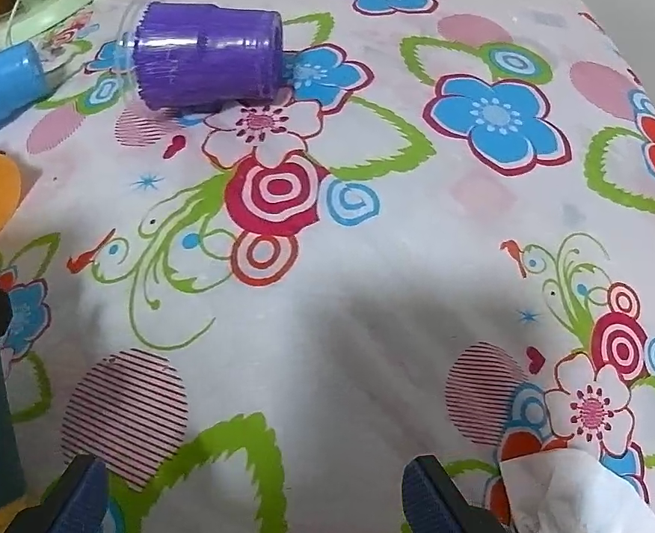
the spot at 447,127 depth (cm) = 22.9
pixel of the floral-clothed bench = 333,353
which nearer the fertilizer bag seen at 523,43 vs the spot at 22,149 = fertilizer bag not found
